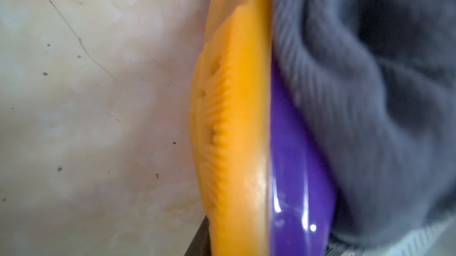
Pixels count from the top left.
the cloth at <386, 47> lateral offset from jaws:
5 cm right.
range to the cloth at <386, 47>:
6 cm.
